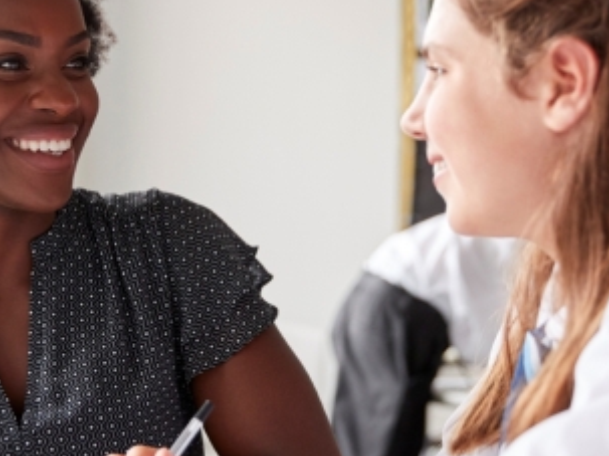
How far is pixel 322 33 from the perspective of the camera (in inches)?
221

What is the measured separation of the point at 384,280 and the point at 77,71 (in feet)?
6.51

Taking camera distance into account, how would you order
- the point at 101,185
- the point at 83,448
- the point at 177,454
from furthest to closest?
1. the point at 101,185
2. the point at 83,448
3. the point at 177,454

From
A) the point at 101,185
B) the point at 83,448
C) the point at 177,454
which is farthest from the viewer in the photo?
the point at 101,185

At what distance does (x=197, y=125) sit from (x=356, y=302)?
7.25 feet

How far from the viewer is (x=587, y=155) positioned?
110 centimetres

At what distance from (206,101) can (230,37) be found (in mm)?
276

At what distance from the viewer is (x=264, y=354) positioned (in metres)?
1.64

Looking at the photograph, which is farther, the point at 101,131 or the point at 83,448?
the point at 101,131

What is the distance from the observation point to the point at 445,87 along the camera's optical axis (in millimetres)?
1185

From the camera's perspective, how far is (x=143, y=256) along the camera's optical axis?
1695 mm

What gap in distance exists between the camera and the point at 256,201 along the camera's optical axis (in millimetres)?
5700

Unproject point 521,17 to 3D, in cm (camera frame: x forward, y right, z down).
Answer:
(113, 17, -17)

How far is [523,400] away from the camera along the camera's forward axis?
3.51ft

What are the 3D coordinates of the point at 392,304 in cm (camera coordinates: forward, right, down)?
(361, 23, 20)

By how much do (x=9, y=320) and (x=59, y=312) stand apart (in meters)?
0.06

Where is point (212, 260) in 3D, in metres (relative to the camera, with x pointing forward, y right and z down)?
(1.69, -0.11, 0.04)

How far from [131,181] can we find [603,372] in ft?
16.3

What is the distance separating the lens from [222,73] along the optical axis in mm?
5735

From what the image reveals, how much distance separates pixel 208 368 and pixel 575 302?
2.10 feet

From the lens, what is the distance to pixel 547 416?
1.04 metres

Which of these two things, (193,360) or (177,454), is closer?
(177,454)
